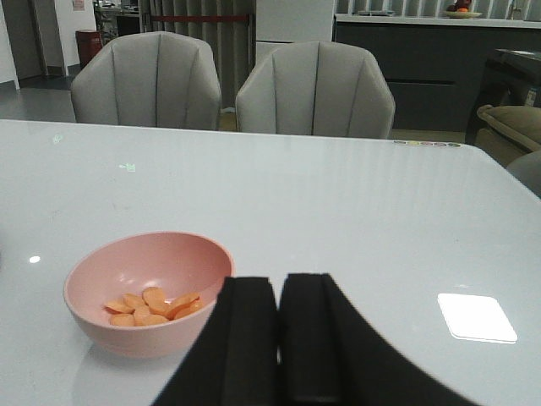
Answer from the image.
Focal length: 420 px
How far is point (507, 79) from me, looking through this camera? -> I'd say 178.5 centimeters.
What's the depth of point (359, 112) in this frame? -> Point (359, 112) sits about 124.7 centimeters away.
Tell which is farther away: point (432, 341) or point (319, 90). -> It would be point (319, 90).
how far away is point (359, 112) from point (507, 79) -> Looks like 94.9 centimeters.
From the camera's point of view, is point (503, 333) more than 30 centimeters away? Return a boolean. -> true
